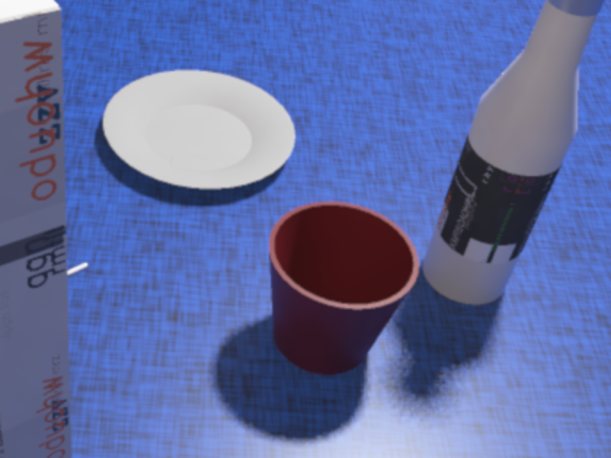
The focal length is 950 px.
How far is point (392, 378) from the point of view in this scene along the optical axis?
59.8 cm

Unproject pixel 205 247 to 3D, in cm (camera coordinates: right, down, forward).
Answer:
(-6.9, 1.3, 65.6)

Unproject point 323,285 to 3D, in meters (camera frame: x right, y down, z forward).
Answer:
(0.012, 0.037, 0.625)

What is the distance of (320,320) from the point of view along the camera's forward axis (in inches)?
21.39

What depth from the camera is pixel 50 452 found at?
0.424m

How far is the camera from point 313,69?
2.759ft

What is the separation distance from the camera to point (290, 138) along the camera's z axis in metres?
0.738

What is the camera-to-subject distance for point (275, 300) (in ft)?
1.860

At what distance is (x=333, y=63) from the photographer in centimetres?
85.3

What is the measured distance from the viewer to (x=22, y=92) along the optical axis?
28.9cm

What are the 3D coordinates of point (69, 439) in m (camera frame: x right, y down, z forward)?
(-0.109, 0.097, 0.427)

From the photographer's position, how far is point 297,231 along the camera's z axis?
59.1 cm
